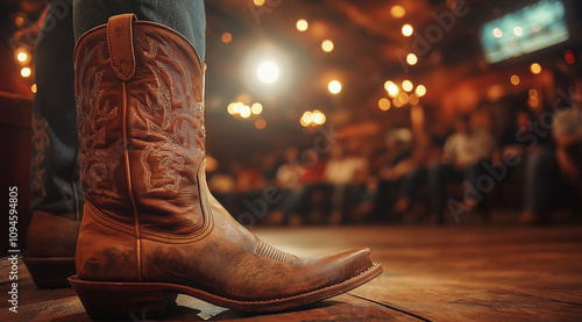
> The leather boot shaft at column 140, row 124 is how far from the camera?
477 mm.
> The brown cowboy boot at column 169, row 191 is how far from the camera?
481 mm.
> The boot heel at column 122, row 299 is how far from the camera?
464 mm.
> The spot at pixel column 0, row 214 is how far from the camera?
719 mm.
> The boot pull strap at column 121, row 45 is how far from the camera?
467 mm.
